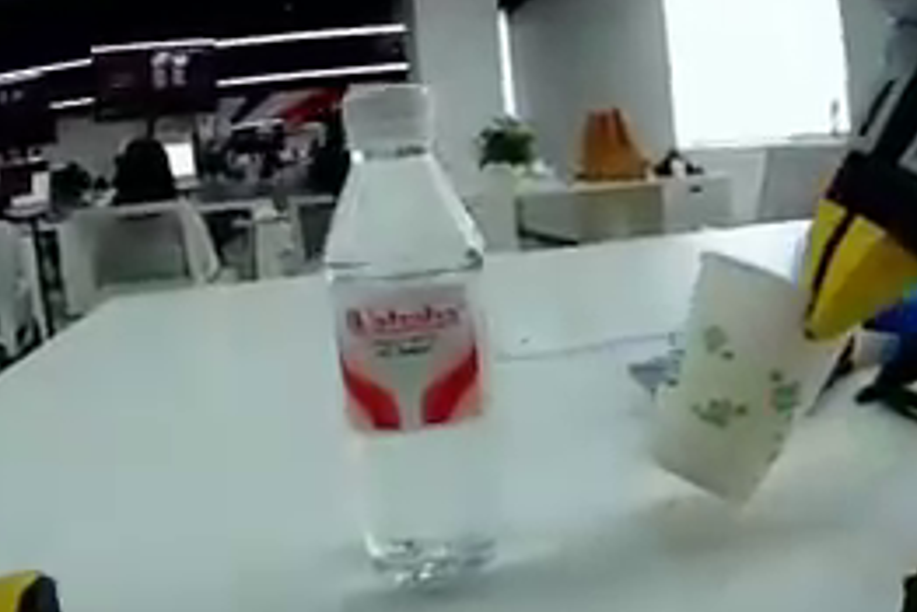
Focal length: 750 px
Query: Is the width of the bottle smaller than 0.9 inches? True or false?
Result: false
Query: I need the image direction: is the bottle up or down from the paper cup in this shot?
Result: up
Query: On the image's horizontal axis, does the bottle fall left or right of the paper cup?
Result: left
